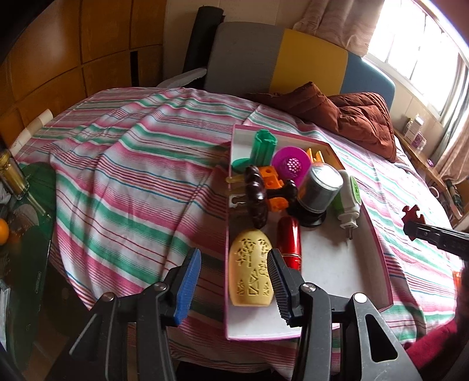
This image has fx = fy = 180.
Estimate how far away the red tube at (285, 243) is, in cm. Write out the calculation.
True size ≈ 2.4 cm
Endpoints: (276, 244), (300, 243)
Size in the image = √((300 − 276)² + (244 − 243)²) = 24 px
Distance from the camera = focal length × true size / size in the image = 180 × 2.4 / 24 = 18.0 cm
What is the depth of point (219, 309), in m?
0.140
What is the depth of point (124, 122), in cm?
32.6
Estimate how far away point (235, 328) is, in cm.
13.0
